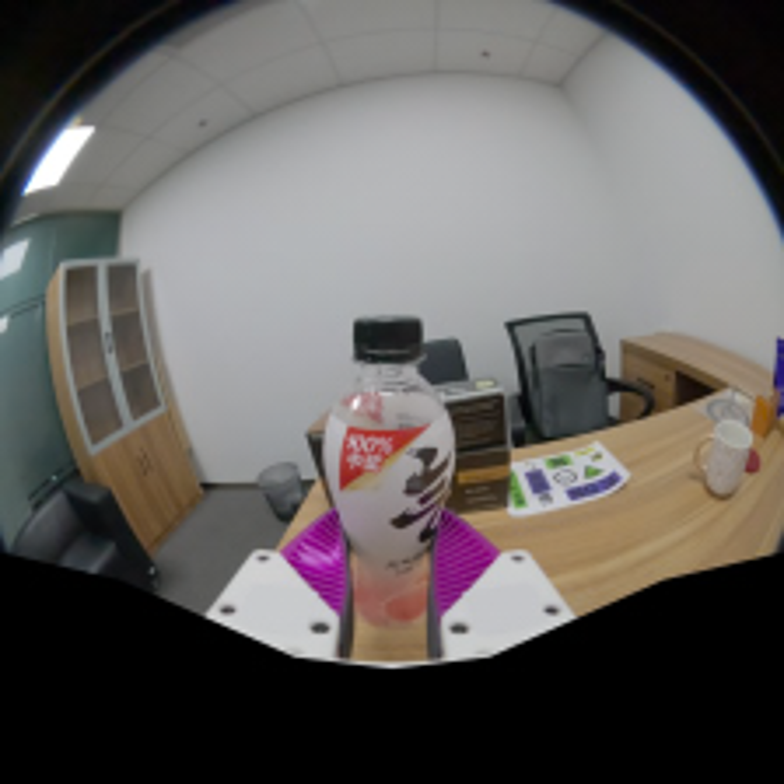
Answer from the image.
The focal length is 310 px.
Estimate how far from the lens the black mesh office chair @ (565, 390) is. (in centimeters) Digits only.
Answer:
99.9
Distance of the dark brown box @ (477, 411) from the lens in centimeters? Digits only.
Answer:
35.3
